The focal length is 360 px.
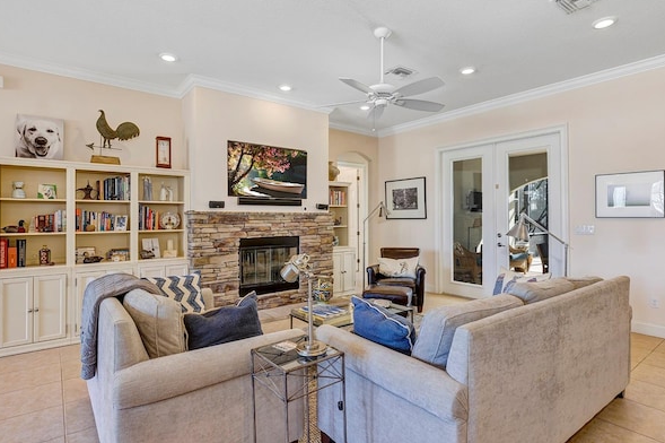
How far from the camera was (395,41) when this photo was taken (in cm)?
349

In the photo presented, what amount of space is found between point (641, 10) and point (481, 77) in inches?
62.8

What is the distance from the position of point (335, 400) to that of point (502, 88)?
4.50m

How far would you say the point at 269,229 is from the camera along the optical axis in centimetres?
502

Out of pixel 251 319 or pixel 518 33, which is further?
pixel 518 33

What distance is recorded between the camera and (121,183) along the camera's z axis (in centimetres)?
429

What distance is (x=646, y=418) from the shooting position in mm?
2426

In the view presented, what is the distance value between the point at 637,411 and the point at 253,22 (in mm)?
4181

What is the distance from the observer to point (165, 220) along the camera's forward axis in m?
4.61

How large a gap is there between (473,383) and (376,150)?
6.02 m

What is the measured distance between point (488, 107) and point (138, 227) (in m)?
5.09

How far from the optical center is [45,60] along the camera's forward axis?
3.92m

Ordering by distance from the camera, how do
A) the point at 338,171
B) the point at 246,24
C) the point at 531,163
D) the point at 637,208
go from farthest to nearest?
the point at 338,171 → the point at 531,163 → the point at 637,208 → the point at 246,24

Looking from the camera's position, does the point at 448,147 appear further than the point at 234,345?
Yes

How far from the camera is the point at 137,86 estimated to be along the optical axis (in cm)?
455

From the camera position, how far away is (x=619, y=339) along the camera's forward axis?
8.12ft

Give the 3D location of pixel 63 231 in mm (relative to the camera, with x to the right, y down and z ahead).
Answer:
(-2931, 104, 3931)

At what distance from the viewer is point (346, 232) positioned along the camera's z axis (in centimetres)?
671

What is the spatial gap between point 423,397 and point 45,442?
227 cm

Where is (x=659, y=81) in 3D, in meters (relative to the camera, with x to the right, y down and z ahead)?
(3.55, -1.51, 3.92)

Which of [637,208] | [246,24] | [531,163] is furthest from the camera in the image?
[531,163]

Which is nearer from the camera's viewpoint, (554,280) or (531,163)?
(554,280)

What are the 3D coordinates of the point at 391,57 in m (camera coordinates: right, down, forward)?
(0.63, -1.76, 3.85)
